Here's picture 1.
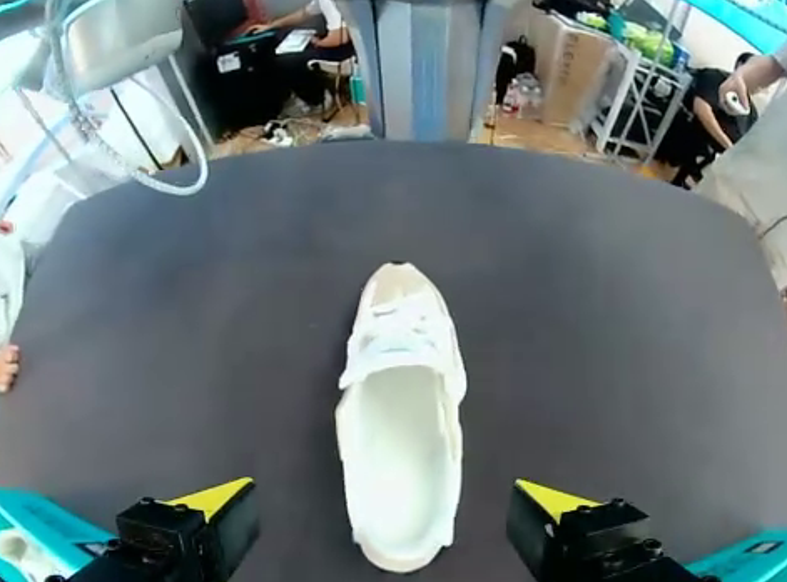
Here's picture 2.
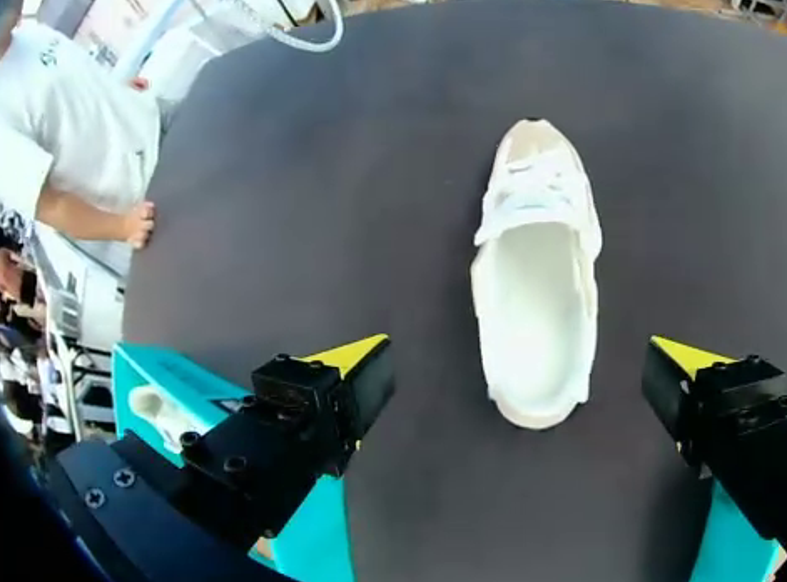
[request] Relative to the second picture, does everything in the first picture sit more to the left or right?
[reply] left
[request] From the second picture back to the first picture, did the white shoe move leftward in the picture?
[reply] yes
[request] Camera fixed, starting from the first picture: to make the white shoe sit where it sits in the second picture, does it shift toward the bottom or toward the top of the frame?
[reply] toward the top
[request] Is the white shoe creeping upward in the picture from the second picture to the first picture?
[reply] no
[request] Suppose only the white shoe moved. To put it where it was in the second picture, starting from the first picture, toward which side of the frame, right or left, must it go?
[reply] right
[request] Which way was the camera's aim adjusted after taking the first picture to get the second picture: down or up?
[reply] down
